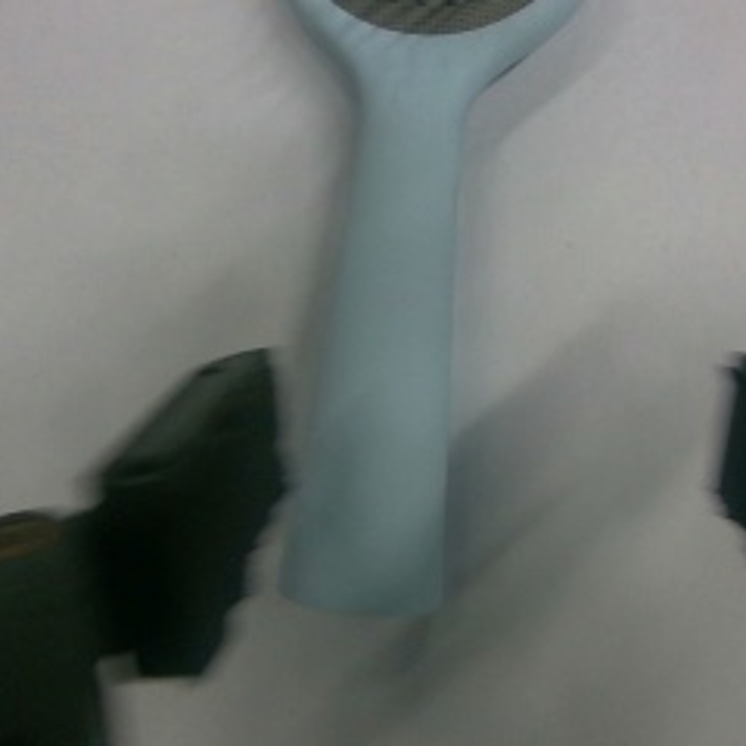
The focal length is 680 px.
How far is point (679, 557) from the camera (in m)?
0.145
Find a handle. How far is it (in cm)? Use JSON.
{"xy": [362, 561], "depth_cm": 12.5}
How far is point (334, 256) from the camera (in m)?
0.150
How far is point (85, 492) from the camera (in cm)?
14.9
